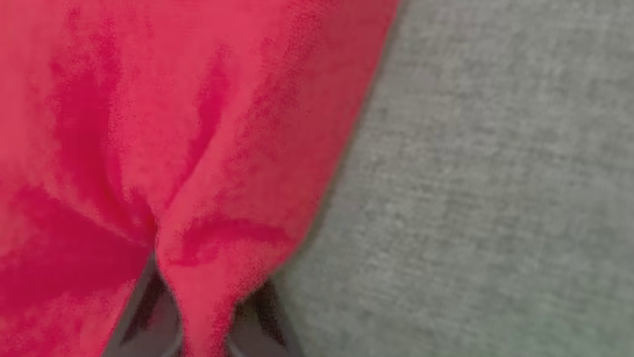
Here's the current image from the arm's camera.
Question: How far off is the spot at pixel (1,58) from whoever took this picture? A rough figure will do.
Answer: 9 centimetres

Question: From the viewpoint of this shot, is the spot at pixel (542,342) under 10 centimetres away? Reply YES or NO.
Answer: YES

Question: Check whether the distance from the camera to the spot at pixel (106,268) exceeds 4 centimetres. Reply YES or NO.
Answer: YES

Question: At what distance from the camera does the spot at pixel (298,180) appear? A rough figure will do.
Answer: 9 centimetres

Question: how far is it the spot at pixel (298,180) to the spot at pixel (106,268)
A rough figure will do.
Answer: 4 centimetres

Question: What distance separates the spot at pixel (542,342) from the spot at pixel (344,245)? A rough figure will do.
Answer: 3 centimetres

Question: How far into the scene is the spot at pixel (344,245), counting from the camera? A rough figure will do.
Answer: 9 centimetres

